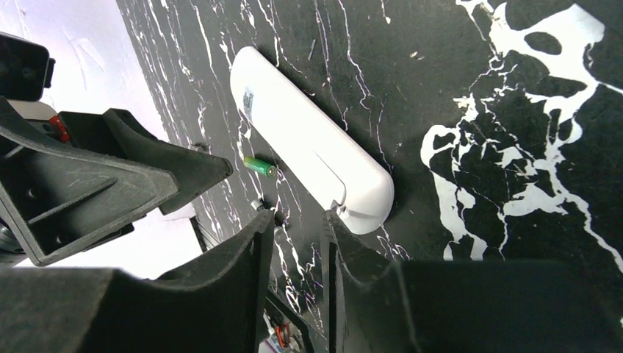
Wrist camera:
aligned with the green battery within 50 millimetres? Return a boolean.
False
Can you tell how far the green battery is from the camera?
253 millimetres.
